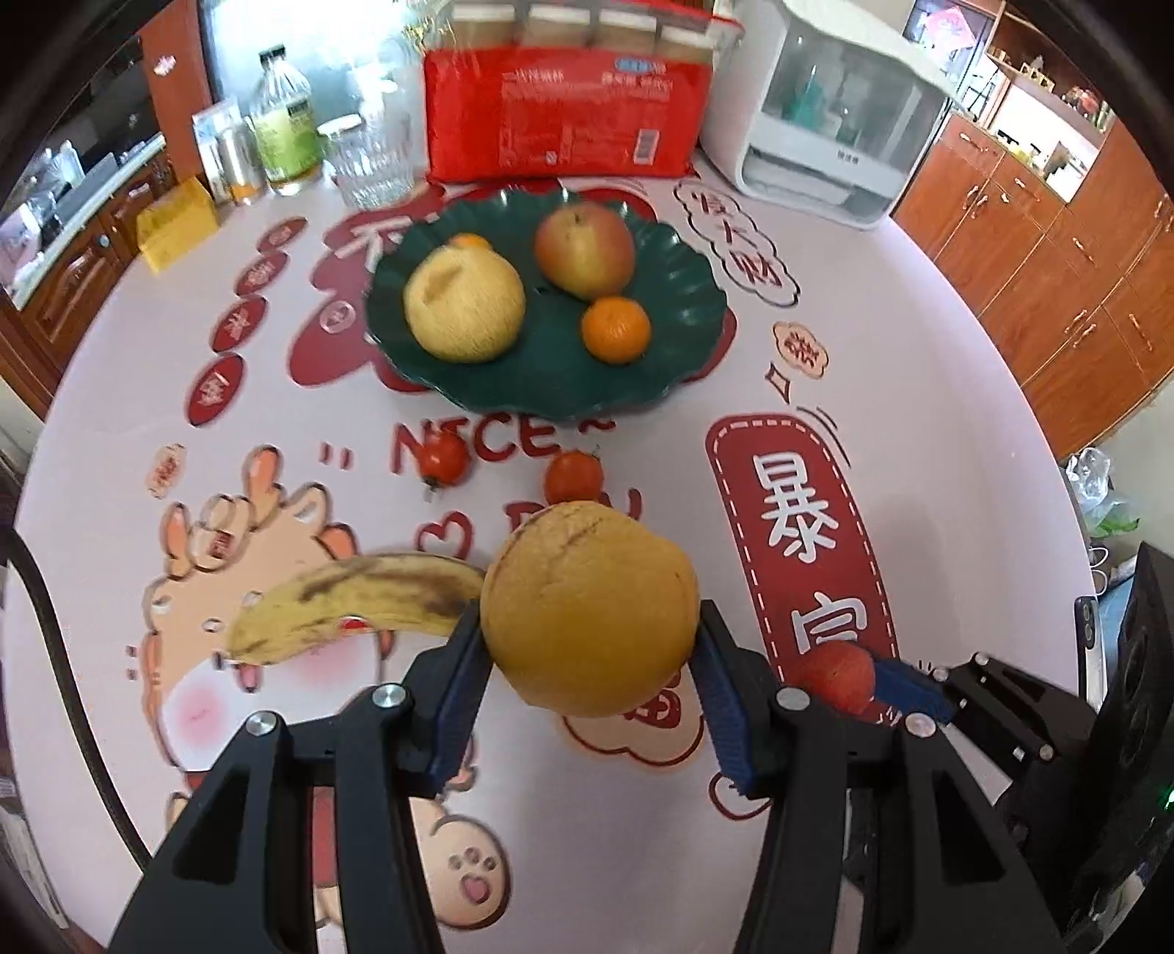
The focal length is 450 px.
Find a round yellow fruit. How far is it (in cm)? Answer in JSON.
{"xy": [588, 601], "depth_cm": 9.2}
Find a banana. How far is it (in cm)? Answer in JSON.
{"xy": [413, 591], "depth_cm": 16.9}
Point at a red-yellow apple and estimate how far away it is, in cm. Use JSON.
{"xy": [585, 249], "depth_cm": 23.9}
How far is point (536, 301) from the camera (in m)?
0.278
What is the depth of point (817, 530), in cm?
23.9
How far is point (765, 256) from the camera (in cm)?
35.8
